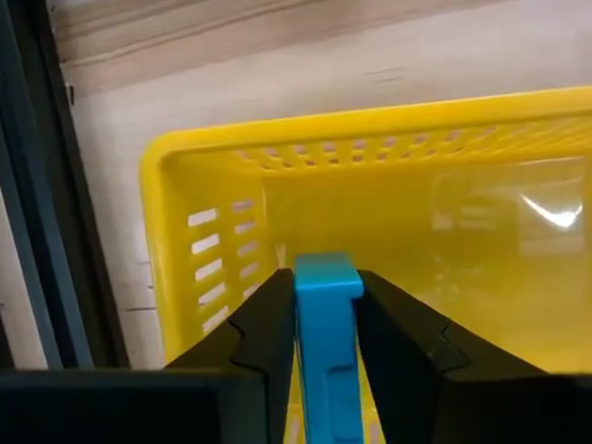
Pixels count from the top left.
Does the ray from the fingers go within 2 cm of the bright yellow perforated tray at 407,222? No.
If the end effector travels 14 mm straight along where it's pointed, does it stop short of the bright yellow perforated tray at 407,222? Yes.
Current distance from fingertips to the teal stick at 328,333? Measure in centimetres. I'd put it at 1.8 cm.
